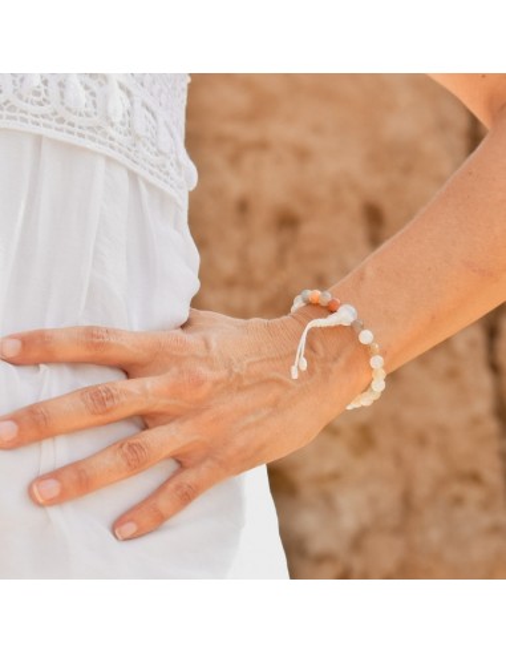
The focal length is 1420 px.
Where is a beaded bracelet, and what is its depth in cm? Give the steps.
Pixel: (347, 321)
Endpoints: (306, 290), (380, 395)
Apparent span = sqrt((380 - 306)**2 + (395 - 290)**2) = 128 px
Real span ~ 6.3 cm
Depth = focal length * real span / apparent span = 1420 * 6.3 / 128 = 69.9 cm
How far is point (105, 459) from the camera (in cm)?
61.1
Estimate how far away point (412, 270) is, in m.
0.69
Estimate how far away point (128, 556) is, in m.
0.61
